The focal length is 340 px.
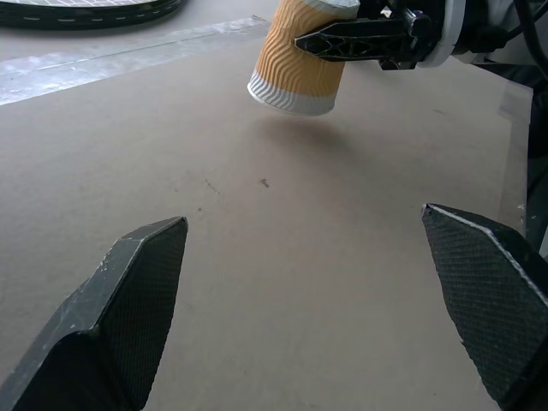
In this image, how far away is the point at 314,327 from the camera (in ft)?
0.523

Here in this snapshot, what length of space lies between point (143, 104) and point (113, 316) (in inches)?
9.19

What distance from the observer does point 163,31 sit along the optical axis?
37.6cm

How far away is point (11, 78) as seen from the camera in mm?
242

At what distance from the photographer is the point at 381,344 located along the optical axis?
0.525 feet

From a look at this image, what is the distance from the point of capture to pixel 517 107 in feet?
1.550

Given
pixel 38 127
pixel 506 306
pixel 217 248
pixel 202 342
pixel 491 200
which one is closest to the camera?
pixel 506 306

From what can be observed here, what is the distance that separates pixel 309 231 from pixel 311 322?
0.060 meters

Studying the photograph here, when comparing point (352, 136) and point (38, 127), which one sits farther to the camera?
point (352, 136)

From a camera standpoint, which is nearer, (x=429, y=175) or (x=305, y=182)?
(x=305, y=182)

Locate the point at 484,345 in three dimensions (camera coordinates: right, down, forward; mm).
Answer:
(45, 30, 72)

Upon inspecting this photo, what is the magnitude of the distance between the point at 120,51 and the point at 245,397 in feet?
1.041

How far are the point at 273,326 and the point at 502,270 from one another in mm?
108

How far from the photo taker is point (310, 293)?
17.3cm

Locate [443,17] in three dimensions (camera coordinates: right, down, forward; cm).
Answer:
(10.9, -12.3, 21.6)

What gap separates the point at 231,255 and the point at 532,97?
22.99 inches

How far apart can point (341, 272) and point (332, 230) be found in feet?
0.103

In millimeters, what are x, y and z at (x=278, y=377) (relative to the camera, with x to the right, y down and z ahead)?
(1, 71, 139)

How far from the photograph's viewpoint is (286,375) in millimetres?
140

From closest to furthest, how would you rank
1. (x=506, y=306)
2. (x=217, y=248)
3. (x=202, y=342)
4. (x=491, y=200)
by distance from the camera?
(x=506, y=306), (x=202, y=342), (x=217, y=248), (x=491, y=200)

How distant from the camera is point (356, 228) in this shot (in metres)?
0.217

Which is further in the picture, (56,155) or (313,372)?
(56,155)

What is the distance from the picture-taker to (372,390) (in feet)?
0.471
